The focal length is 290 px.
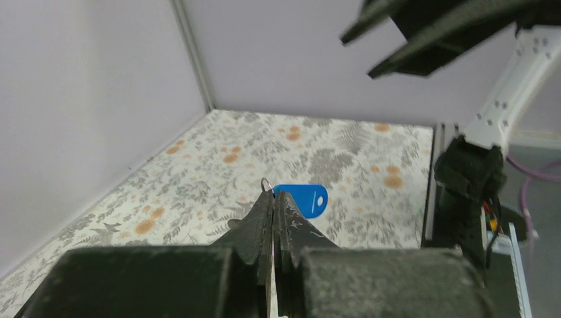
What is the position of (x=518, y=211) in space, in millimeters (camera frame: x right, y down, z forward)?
(411, 85, 487)

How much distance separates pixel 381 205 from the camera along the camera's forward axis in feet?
1.792

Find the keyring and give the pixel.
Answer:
[265,183]

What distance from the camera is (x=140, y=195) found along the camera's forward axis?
0.687 metres

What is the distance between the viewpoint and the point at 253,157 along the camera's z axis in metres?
0.740

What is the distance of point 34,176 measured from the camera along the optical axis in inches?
23.06

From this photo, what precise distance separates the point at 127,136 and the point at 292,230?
80.1cm

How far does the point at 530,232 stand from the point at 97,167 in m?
0.897

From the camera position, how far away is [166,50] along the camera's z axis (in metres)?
0.835

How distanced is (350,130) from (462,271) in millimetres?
767

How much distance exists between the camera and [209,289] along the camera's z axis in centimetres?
3.1

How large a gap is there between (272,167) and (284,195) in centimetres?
56.3

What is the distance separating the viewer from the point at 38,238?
1.989 feet

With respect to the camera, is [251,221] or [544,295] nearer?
[251,221]

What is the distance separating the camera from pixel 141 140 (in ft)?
2.647

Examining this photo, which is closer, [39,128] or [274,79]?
[39,128]

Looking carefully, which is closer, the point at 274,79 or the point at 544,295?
the point at 544,295

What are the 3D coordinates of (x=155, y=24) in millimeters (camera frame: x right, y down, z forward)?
(-354, -385, 789)
